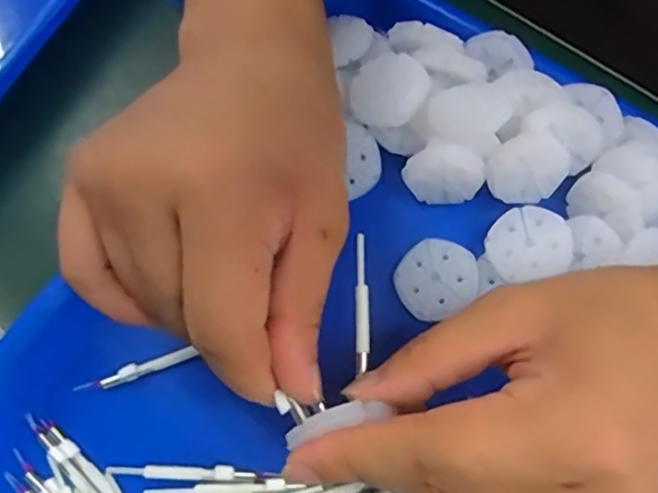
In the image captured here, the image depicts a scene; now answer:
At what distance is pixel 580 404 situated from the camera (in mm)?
165

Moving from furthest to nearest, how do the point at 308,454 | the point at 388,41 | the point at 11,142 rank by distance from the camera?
the point at 11,142
the point at 388,41
the point at 308,454

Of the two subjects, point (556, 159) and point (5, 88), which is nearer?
point (556, 159)

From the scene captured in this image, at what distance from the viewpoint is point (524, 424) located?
0.538 ft

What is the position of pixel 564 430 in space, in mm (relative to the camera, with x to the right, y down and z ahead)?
(63, 49, 162)

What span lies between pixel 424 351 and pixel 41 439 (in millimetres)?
181

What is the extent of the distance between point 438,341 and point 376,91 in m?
0.14

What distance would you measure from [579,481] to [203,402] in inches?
7.01

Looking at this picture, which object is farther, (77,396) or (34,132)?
(34,132)

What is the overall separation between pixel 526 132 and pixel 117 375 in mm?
214

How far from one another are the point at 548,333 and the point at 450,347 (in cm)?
3.2

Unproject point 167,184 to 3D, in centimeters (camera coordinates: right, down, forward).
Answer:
(-4.6, -1.8, 17.9)

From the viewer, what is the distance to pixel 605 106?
0.899ft

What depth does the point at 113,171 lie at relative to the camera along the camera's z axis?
191 mm

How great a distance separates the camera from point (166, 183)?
0.18 m

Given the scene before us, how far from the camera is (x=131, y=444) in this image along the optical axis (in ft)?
0.92

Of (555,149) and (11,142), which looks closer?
(555,149)

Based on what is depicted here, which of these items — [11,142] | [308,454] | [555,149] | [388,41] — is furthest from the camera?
[11,142]

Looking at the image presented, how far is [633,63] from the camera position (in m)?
0.35

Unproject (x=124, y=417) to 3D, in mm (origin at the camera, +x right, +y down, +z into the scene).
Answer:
(-90, 76, 284)

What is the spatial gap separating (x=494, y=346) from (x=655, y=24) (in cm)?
25.6

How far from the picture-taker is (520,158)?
0.28 meters

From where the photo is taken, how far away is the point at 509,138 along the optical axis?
0.898 feet
